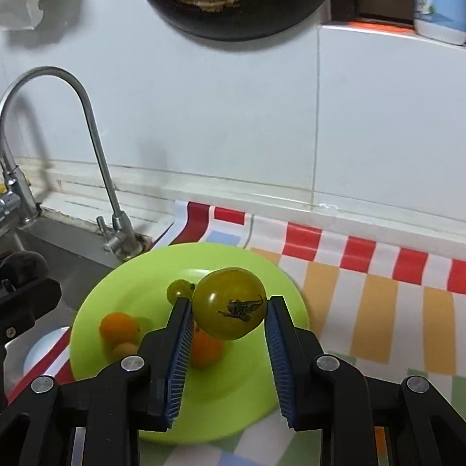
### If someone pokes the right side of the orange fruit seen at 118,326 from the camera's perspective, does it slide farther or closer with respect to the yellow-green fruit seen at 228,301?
Farther

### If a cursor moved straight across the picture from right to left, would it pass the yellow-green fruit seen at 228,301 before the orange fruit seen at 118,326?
Yes

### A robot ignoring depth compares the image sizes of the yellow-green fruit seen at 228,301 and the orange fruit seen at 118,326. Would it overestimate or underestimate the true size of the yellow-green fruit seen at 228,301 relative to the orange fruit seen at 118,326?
Overestimate

